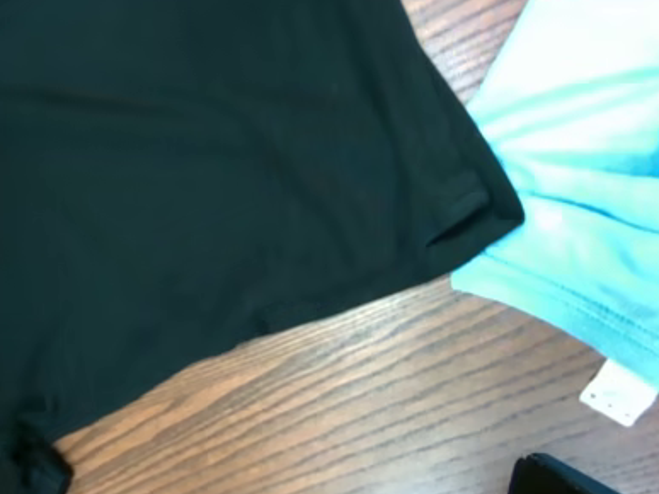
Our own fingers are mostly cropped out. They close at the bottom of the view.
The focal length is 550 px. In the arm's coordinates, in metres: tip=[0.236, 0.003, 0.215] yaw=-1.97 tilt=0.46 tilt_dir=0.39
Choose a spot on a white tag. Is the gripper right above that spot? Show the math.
White tag: pixel (615, 394)
Spot straight below the gripper: (394, 298)
Error right in the picture ≈ 0.110 m
Error up in the picture ≈ -0.043 m
Picture right, in the arm's axes = (cos(yaw), sin(yaw)) = (cos(-1.97), sin(-1.97)) = (-0.389, -0.921)
Picture up, in the arm's axes = (-sin(yaw), cos(yaw)) = (0.921, -0.389)
Move = error right * picture right + error up * picture up = 0.110 * (-0.389, -0.921) + (-0.043) * (0.921, -0.389) = (-0.082, -0.085) m
New position = tip + move = (0.236, 0.003) + (-0.082, -0.085) = (0.154, -0.082) m
Length of the move = sqrt((-0.082)^2 + (-0.085)^2) = 0.118 m
Lined up (within 0.02 m)? 0.118 >= 0.02, so no
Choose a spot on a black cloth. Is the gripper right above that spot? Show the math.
Black cloth: pixel (75, 176)
Spot straight below the gripper: (394, 298)
Error right in the picture ≈ -0.215 m
Error up in the picture ≈ 0.071 m
Picture right, in the arm's axes = (cos(yaw), sin(yaw)) = (cos(-1.97), sin(-1.97)) = (-0.389, -0.921)
Picture up, in the arm's axes = (-sin(yaw), cos(yaw)) = (0.921, -0.389)
Move = error right * picture right + error up * picture up = -0.215 * (-0.389, -0.921) + 0.071 * (0.921, -0.389) = (0.149, 0.170) m
New position = tip + move = (0.236, 0.003) + (0.149, 0.170) = (0.385, 0.173) m
Length of the move = sqrt(0.149^2 + 0.170^2) = 0.226 m
Lined up (within 0.02 m)? 0.226 >= 0.02, so no
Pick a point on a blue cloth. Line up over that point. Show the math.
Blue cloth: pixel (639, 108)
Spot straight below the gripper: (394, 298)
Error right in the picture ≈ 0.109 m
Error up in the picture ≈ 0.096 m
Picture right, in the arm's axes = (cos(yaw), sin(yaw)) = (cos(-1.97), sin(-1.97)) = (-0.389, -0.921)
Picture up, in the arm's axes = (-sin(yaw), cos(yaw)) = (0.921, -0.389)
Move = error right * picture right + error up * picture up = 0.109 * (-0.389, -0.921) + 0.096 * (0.921, -0.389) = (0.046, -0.138) m
New position = tip + move = (0.236, 0.003) + (0.046, -0.138) = (0.282, -0.135) m
Length of the move = sqrt(0.046^2 + (-0.138)^2) = 0.145 m
Lined up to begin with (within 0.02 m)? 0.145 >= 0.02, so no
